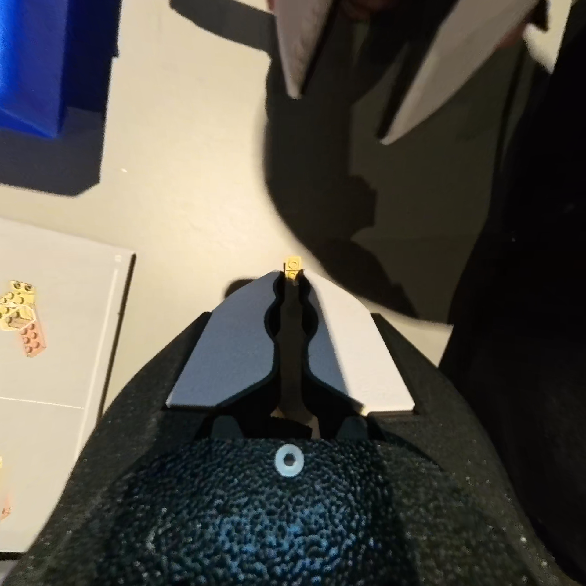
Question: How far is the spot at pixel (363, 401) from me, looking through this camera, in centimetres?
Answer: 6.4

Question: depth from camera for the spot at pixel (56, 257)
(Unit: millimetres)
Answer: 130

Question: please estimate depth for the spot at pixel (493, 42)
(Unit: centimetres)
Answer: 6.5

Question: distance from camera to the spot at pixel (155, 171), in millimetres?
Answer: 137

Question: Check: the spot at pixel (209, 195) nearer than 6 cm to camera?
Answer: no

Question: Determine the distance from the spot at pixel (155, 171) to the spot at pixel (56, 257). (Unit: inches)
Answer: 2.7

